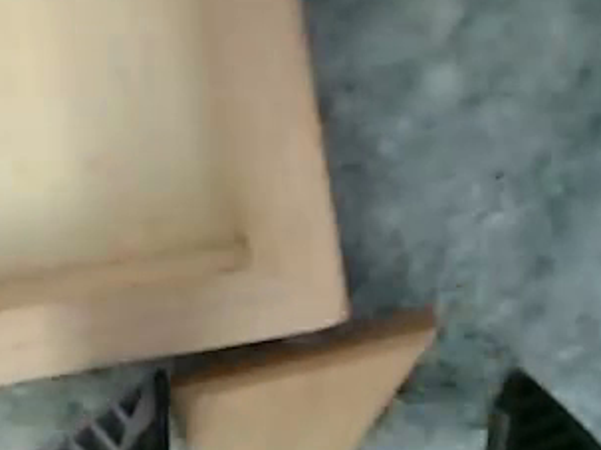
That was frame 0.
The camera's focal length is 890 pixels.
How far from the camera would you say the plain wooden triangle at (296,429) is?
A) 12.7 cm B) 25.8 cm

A) 12.7 cm

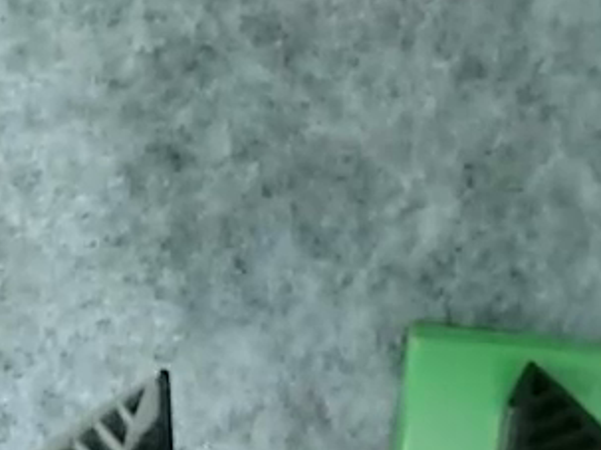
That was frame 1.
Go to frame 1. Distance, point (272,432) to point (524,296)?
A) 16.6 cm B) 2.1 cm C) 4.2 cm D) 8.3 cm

C) 4.2 cm

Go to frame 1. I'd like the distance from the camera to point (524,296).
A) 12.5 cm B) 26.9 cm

A) 12.5 cm

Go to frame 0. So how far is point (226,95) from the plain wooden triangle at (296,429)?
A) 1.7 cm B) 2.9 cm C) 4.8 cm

C) 4.8 cm

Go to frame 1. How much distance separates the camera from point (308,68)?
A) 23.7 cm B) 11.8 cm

B) 11.8 cm

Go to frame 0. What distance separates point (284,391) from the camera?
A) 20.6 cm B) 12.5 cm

B) 12.5 cm

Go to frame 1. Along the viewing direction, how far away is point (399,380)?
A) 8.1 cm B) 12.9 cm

B) 12.9 cm

